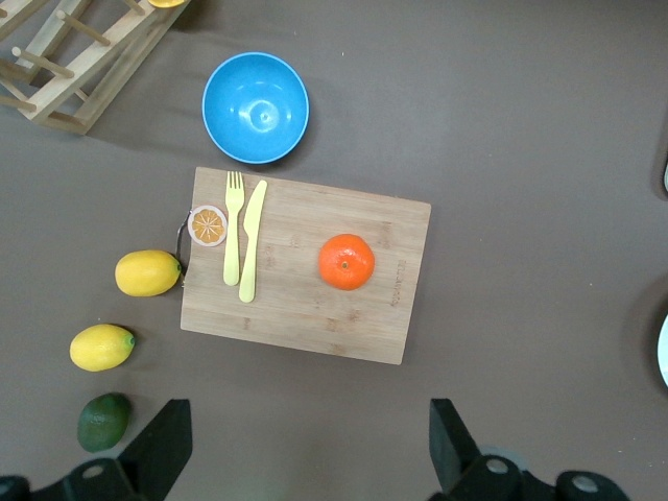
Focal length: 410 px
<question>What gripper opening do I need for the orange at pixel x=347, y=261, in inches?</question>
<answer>About 2.8 in.</answer>
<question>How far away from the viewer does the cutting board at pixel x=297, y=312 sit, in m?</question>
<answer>0.583 m, roughly.</answer>
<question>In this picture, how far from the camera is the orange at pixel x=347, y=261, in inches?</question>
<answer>About 20.1 in from the camera.</answer>
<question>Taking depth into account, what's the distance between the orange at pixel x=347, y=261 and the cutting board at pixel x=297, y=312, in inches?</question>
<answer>It's about 4.9 in.</answer>
